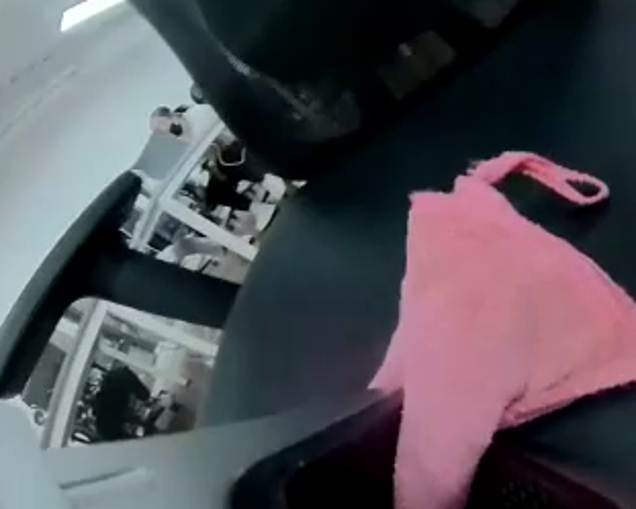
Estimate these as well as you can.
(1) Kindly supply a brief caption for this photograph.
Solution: Pink looped cloth over a black chair
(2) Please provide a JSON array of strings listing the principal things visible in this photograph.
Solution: ["cloth with a hanging loop", "black chair with an armrest", "dark gripper part at the bottom edge", "white wall or ceiling surface", "bright light strip", "cluttered background with pale frames"]
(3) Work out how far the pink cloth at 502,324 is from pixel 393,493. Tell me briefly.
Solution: Straight line: 6.3 centimeters.
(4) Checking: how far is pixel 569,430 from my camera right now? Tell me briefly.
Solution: 6.7 centimeters from the camera.
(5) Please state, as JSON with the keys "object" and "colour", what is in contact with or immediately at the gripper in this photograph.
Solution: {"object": "cloth", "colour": "pink"}
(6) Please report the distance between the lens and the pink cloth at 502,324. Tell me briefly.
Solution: About 7.1 centimeters.
